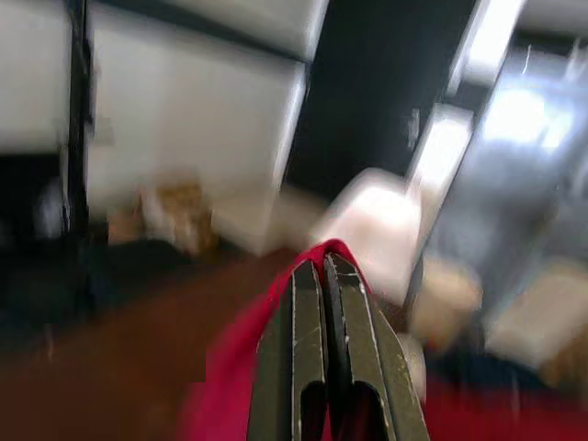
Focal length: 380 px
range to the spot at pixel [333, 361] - 2.8 inches
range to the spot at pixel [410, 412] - 2.5 inches
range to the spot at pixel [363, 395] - 2.5 inches
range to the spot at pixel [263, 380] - 2.6 inches
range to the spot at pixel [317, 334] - 2.9 inches
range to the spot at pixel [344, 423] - 2.6 inches
